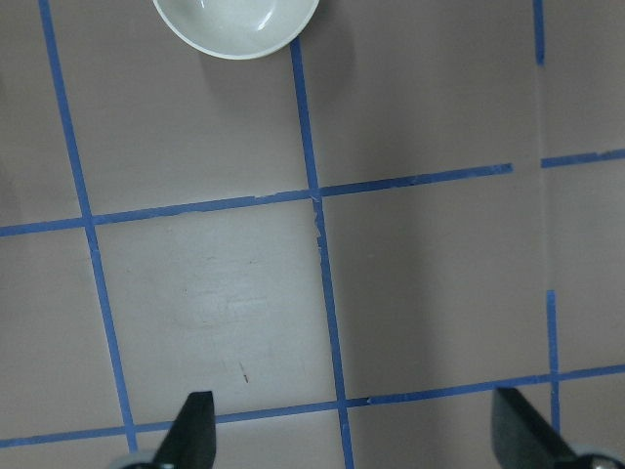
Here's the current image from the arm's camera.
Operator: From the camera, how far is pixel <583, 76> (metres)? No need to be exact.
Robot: roughly 0.46 m
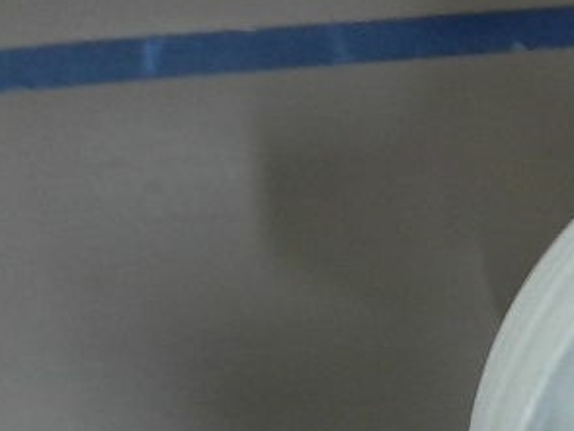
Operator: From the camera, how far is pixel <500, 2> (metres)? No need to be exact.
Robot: roughly 0.20 m
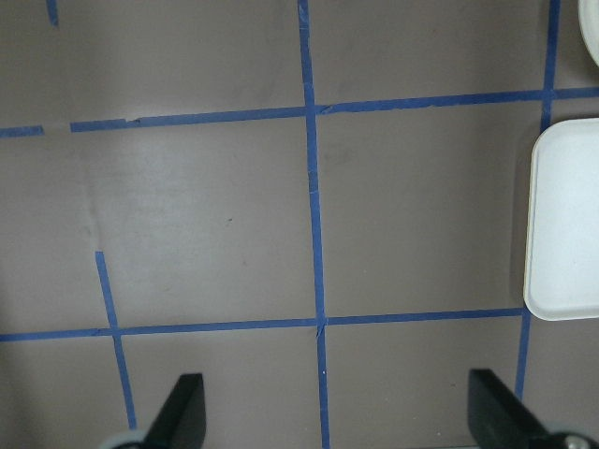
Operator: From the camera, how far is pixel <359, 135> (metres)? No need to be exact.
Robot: roughly 0.45 m
